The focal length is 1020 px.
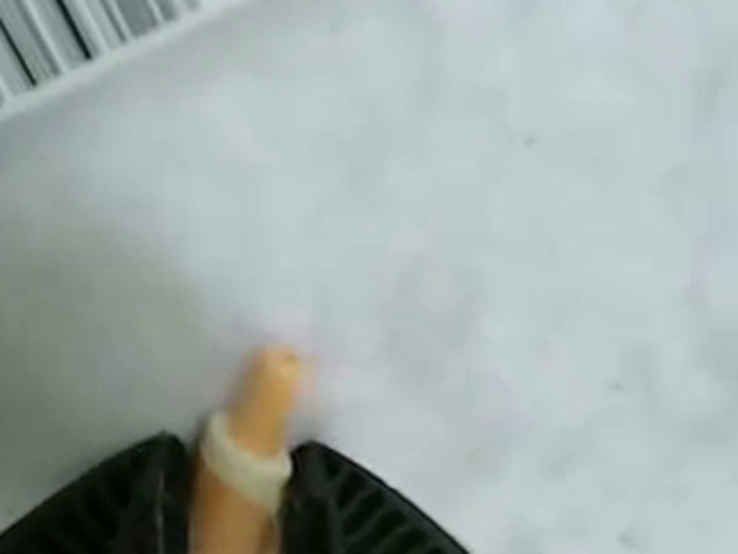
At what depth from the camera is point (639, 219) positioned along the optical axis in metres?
0.13

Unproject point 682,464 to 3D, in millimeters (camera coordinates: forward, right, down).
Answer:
(147, 43, 26)

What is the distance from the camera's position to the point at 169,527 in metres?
0.13

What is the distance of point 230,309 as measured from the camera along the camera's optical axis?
131 mm

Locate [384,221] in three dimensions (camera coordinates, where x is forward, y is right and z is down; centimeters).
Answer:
(12.8, 0.2, -0.7)

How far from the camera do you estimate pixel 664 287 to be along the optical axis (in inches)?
5.31

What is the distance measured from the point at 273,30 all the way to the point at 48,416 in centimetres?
5.9

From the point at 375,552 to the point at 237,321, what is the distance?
0.120ft

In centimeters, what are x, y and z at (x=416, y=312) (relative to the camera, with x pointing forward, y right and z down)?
(13.4, 0.6, 0.5)

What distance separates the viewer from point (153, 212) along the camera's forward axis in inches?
4.89

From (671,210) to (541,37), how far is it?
0.090 ft

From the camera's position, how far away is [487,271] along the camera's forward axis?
0.13 metres

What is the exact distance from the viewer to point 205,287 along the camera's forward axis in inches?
5.08

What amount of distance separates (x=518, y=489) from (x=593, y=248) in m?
0.04

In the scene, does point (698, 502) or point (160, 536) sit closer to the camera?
point (160, 536)

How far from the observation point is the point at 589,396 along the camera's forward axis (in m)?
0.14

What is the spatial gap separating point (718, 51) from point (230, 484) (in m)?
0.08

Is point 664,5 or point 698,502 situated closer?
point 664,5

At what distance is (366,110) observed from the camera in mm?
122

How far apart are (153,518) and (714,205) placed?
78 millimetres
